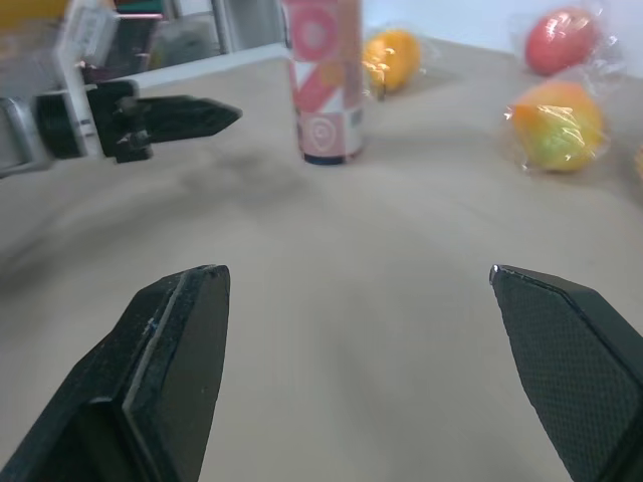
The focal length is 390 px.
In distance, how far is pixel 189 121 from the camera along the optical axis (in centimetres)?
31.7

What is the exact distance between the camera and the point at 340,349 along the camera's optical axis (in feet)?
0.655

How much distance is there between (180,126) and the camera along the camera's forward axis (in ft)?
1.038

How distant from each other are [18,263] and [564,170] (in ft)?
1.423

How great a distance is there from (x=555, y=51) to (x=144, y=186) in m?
0.518

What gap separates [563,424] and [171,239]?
26.7 centimetres

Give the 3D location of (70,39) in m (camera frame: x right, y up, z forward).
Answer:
(-0.170, 0.137, 0.265)

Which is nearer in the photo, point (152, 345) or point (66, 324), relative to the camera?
point (152, 345)

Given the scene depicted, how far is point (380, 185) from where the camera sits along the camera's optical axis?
0.332 metres

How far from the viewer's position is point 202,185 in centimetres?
34.7

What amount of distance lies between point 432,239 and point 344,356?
0.375 ft

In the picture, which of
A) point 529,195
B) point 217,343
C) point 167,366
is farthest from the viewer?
point 529,195

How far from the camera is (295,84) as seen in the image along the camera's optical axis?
0.342 meters

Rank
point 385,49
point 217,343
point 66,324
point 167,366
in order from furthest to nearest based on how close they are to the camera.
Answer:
1. point 385,49
2. point 66,324
3. point 217,343
4. point 167,366

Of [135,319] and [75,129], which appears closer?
[135,319]

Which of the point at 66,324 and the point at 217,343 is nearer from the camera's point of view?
the point at 217,343

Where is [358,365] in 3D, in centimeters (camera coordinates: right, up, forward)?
(1.8, -6.1, 19.1)

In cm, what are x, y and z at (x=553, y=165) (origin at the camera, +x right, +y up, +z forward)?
(18.9, 6.2, 31.8)

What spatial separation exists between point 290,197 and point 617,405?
0.281 meters

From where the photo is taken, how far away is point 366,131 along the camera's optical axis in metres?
0.419

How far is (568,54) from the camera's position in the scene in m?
0.495

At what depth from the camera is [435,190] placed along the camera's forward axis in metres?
0.321

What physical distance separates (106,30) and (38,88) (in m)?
0.064
